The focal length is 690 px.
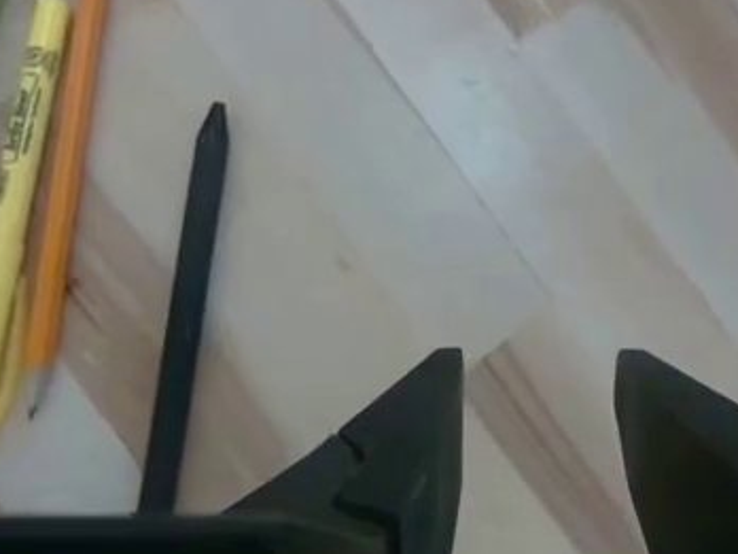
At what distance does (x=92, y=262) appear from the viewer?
225 mm

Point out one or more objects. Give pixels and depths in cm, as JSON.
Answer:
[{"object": "black pen", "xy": [185, 296], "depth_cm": 22.1}]

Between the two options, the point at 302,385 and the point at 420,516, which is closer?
the point at 420,516

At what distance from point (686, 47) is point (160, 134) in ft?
0.60

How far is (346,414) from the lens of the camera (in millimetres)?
222

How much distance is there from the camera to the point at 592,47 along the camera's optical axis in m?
0.23

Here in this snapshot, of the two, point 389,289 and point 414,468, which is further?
point 389,289

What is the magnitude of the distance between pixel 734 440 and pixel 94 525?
6.2cm

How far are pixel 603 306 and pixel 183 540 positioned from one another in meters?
0.21

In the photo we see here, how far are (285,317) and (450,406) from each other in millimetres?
143

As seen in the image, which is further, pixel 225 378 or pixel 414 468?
pixel 225 378

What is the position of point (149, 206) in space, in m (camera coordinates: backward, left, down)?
(-0.226, 0.067, -0.022)

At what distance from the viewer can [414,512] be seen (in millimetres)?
66

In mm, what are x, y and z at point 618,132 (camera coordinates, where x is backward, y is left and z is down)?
(-232, -88, -51)

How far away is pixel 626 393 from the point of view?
9.6 centimetres

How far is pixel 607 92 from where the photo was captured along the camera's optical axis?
233 mm

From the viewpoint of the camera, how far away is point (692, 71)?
23.4 cm

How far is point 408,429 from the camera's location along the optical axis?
3.04 inches
